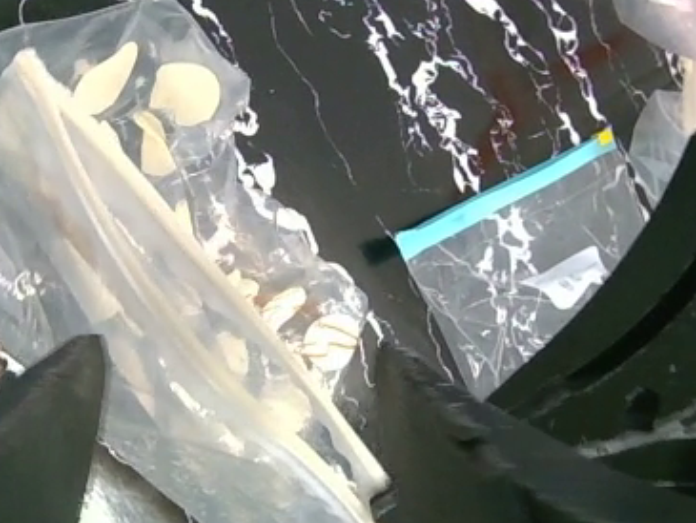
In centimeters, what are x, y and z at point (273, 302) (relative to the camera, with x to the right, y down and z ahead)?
(-3.9, 2.1, 38.1)

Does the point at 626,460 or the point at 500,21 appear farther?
the point at 500,21

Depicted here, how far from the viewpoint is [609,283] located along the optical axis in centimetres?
16.9

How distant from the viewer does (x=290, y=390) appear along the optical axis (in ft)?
0.610

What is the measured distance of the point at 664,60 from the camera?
615mm

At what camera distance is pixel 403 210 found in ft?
1.483

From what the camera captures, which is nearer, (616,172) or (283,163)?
(283,163)

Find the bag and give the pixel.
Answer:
[136, 249]

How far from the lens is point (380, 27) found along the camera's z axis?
461mm

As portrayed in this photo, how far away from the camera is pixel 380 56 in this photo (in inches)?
18.03

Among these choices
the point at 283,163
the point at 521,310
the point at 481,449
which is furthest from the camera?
the point at 521,310

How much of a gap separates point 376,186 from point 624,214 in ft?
0.707

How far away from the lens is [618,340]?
0.161 metres

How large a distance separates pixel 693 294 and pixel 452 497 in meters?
0.080

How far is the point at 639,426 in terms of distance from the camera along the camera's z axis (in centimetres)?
14.9

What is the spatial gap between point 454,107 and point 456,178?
0.047 meters

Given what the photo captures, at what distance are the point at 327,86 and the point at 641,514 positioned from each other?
384 mm

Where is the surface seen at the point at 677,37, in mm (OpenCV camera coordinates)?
(218, -150, 527)
